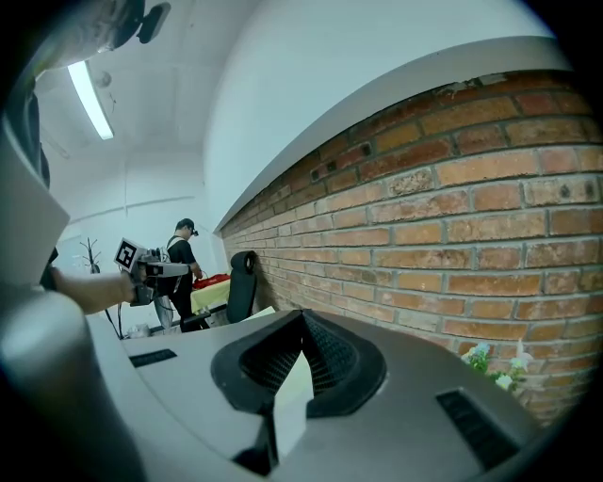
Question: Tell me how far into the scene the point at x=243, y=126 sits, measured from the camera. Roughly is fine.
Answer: 54 cm.

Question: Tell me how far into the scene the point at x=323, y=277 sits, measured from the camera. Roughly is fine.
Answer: 54 cm.

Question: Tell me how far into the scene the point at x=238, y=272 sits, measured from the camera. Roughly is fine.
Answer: 113 cm.

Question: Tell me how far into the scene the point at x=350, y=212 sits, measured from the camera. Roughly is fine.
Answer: 41 cm.

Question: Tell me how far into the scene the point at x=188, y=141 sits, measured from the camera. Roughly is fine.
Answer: 186 cm.

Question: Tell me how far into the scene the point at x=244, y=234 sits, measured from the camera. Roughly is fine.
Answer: 122 cm.

